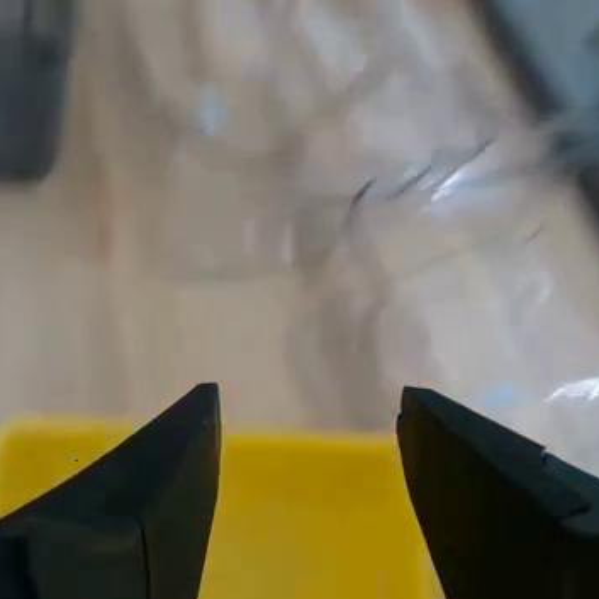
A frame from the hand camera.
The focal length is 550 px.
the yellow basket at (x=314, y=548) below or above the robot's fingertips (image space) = below
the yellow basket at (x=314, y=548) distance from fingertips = 15.8 cm
